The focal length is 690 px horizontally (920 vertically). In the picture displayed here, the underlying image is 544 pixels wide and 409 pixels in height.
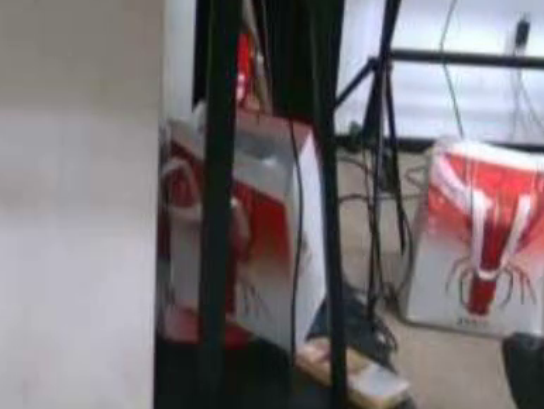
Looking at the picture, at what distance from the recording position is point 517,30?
3.049 meters

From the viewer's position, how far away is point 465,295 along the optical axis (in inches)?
61.42

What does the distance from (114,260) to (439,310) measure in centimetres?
93.5

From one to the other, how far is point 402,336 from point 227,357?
51.7cm

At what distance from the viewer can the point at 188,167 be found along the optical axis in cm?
105.4

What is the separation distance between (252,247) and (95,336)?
304 millimetres

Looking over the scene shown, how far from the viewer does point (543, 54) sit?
3103mm

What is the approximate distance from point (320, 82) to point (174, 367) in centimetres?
42.2

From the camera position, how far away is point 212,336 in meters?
1.011

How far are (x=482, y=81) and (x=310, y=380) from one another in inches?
83.47

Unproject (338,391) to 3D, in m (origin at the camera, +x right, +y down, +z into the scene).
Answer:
(0.103, 0.219, 1.078)

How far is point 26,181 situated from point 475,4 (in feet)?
8.289

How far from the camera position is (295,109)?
122.6 centimetres

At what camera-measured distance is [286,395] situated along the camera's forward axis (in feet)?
3.631

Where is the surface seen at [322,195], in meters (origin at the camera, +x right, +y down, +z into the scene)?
(0.069, -0.006, 1.005)

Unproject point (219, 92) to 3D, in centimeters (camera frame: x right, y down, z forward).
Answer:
(-7.2, -11.0, 94.4)

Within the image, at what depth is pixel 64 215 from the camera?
823 mm

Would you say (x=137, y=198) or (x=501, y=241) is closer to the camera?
(x=137, y=198)

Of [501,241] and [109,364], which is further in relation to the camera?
[501,241]

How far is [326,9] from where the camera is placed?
0.958m
